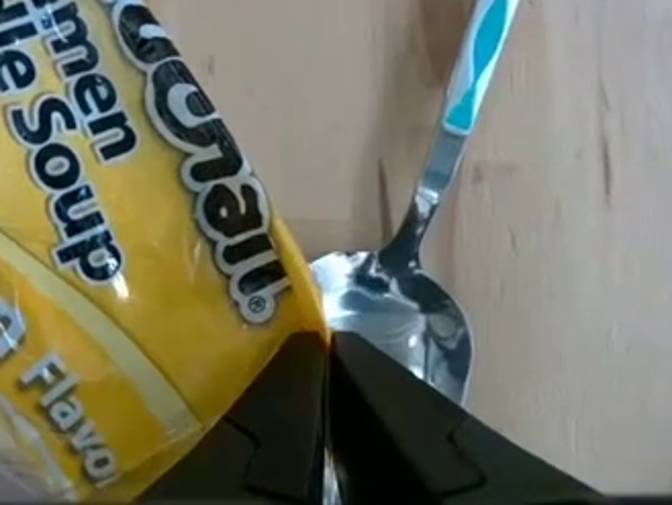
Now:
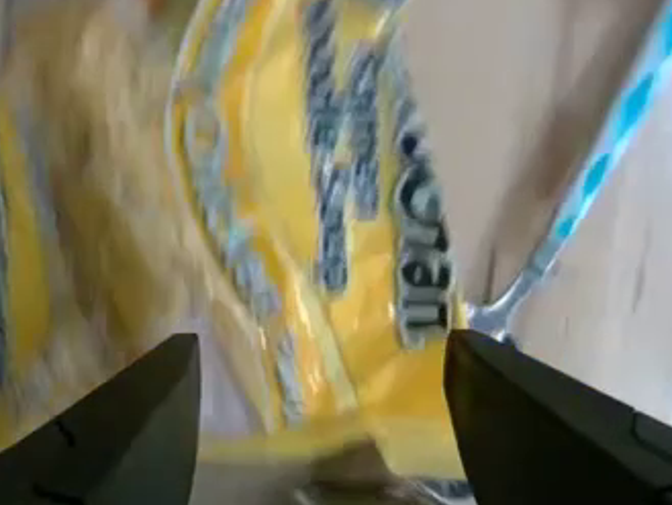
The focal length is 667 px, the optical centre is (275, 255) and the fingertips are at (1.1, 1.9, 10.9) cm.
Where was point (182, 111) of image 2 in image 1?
out of view
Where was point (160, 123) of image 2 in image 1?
out of view
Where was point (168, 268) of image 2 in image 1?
out of view
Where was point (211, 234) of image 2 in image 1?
out of view
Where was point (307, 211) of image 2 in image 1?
[19, 177]
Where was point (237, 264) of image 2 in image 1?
out of view
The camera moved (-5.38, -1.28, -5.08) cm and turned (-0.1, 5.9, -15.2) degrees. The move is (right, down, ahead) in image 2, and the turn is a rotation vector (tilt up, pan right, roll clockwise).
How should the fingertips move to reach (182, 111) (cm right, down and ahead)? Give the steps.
Match in image 1: out of view, so can't triangulate
Depth ≈ 13.8 cm
Right of the camera = (x − centre x) × depth ÷ focal length = (182 − 275) × 13.8 ÷ 667 = -1.9 cm
Down from the camera = (y − centre y) × depth ÷ focal length = (111 − 255) × 13.8 ÷ 667 = -3.0 cm
Offset = (right, down, depth) − fingertips = (-1.9, -3.0, 13.8) − (1.1, 1.9, 10.9) = (-3.0, -4.9, 2.9) cm
Is that point where the fingertips would close? no
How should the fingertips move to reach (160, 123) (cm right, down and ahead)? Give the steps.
Match in image 1: out of view, so can't triangulate
Depth ≈ 13.7 cm
Right of the camera = (x − centre x) × depth ÷ focal length = (160 − 275) × 13.7 ÷ 667 = -2.4 cm
Down from the camera = (y − centre y) × depth ÷ focal length = (123 − 255) × 13.7 ÷ 667 = -2.7 cm
Offset = (right, down, depth) − fingertips = (-2.4, -2.7, 13.7) − (1.1, 1.9, 10.9) = (-3.5, -4.6, 2.8) cm
Is that point where the fingertips would close? no
